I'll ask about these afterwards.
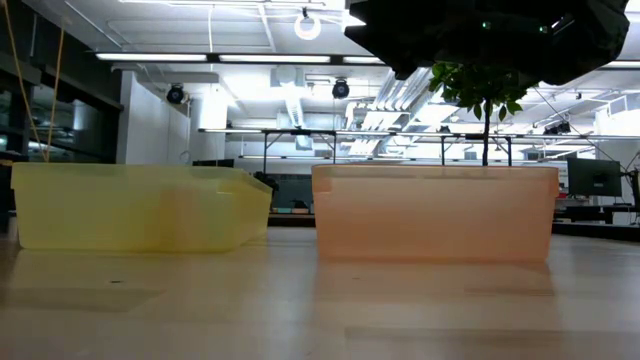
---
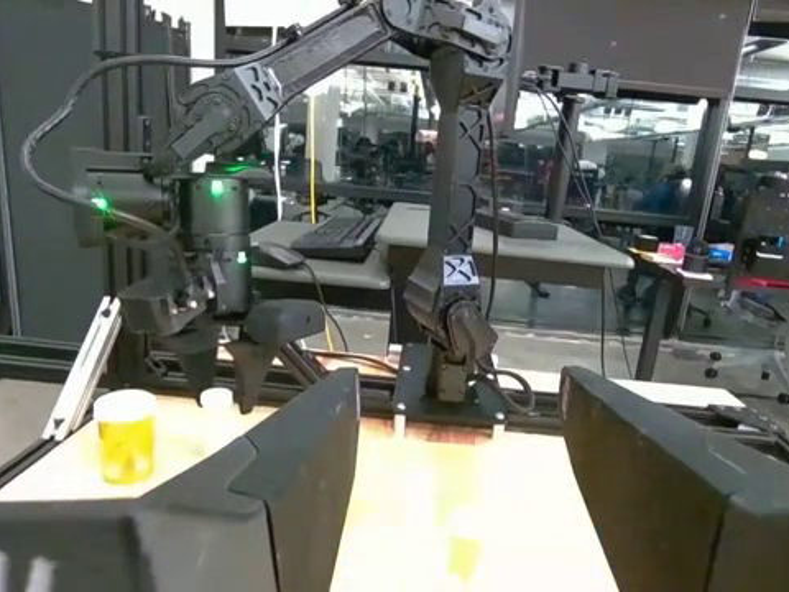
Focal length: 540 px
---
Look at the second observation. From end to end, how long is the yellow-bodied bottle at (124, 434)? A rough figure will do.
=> It measures roughly 0.08 m.
